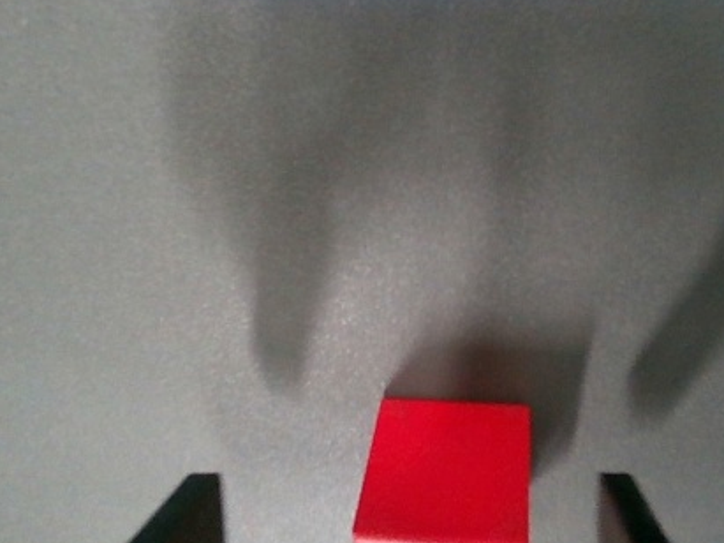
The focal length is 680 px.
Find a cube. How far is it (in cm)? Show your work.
Position in the image: (446, 531)
Edge pixels: (357, 507), (528, 516)
Apparent span = √((528 − 357)² + (516 − 507)²) = 171 px
Physical span ≈ 3.4 cm
Depth = focal length × physical span / apparent span = 680 × 3.4 / 171 = 13.5 cm
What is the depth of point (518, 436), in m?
0.151
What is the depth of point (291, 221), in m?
0.140
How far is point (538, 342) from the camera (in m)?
0.150
